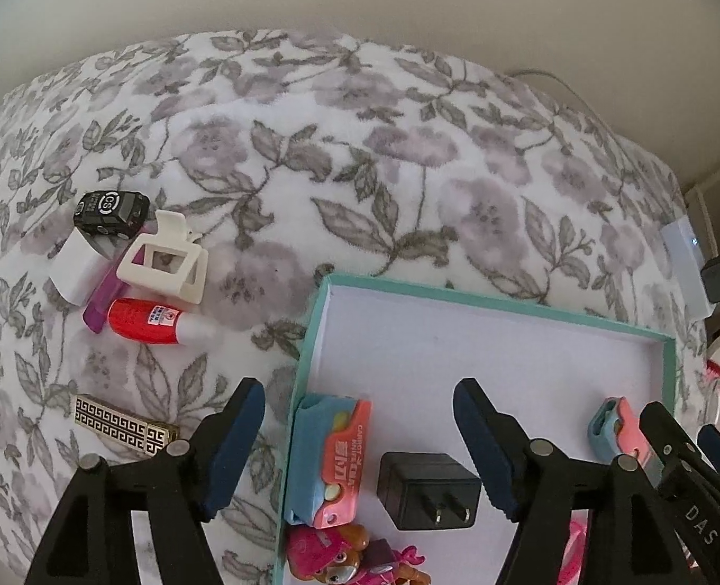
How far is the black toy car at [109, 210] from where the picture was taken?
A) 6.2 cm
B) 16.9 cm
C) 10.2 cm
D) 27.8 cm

B

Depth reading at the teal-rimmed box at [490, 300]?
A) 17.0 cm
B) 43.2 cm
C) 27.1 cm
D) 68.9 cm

A

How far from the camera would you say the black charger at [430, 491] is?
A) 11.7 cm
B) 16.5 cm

A

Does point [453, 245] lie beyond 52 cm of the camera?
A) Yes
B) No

B

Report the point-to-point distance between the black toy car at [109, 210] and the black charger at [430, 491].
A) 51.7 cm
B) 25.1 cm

B

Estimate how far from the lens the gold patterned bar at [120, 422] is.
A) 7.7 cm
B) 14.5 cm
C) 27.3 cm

B

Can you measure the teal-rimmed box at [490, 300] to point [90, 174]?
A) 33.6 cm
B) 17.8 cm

A

